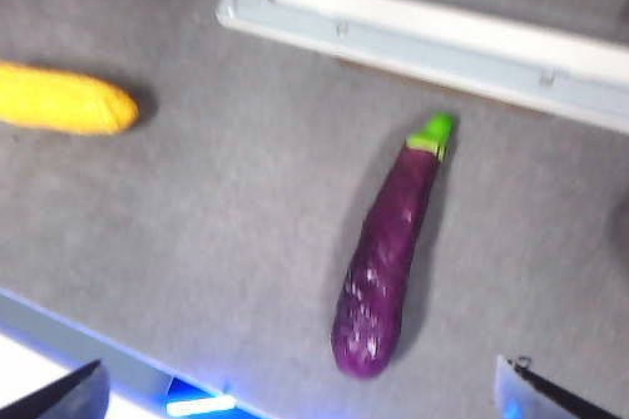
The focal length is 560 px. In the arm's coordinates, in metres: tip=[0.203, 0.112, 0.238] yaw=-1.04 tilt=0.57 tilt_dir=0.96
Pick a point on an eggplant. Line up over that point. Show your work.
Eggplant: at (390, 257)
Where the gripper would land: (403, 358)
Offset right in the picture ~ -0.004 m
Offset up in the picture ~ 0.059 m
Picture right, in the arm's axes = (cos(yaw), sin(yaw)) = (cos(-1.04), sin(-1.04)) = (0.506, -0.862)
Picture up, in the arm's axes = (-sin(yaw), cos(yaw)) = (0.862, 0.506)
Move = offset right * picture right + offset up * picture up = -0.004 * (0.506, -0.862) + 0.059 * (0.862, 0.506) = (0.049, 0.033) m
Target = tip + move = (0.203, 0.112) + (0.049, 0.033) = (0.252, 0.145) m
Length of the move = sqrt(0.049**2 + 0.033**2) = 0.059 m
Lined up to begin with (within 0.02 m)? 0.059 >= 0.02, so no
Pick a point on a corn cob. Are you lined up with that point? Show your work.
Corn cob: at (55, 97)
Where the gripper would land: (403, 358)
Offset right in the picture ~ -0.235 m
Offset up in the picture ~ 0.177 m
Picture right, in the arm's axes = (cos(yaw), sin(yaw)) = (cos(-1.04), sin(-1.04)) = (0.506, -0.862)
Picture up, in the arm's axes = (-sin(yaw), cos(yaw)) = (0.862, 0.506)
Move = offset right * picture right + offset up * picture up = -0.235 * (0.506, -0.862) + 0.177 * (0.862, 0.506) = (0.034, 0.292) m
Target = tip + move = (0.203, 0.112) + (0.034, 0.292) = (0.237, 0.404) m
Length of the move = sqrt(0.034**2 + 0.292**2) = 0.294 m
Lined up (within 0.02 m)? 0.294 >= 0.02, so no
